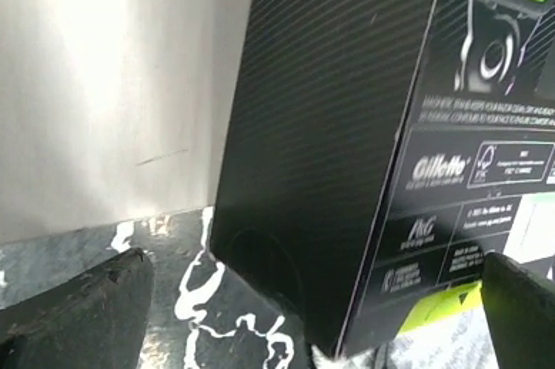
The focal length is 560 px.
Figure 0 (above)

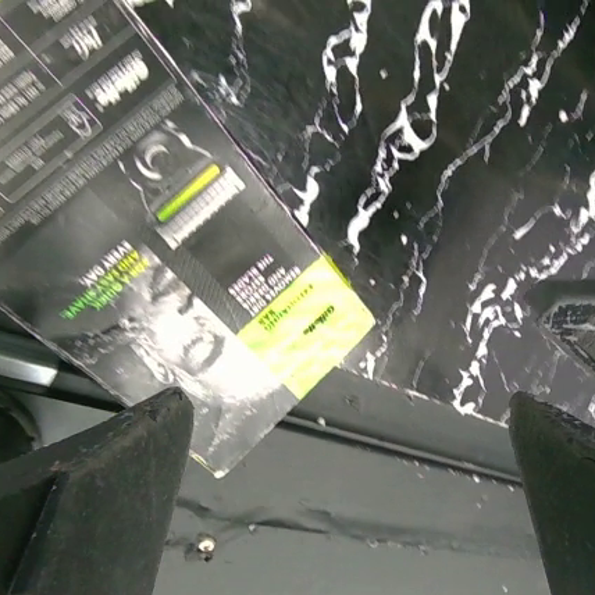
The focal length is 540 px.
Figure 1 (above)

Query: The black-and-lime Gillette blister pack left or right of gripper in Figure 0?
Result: right
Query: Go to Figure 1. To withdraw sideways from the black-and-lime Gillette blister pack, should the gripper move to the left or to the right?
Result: right
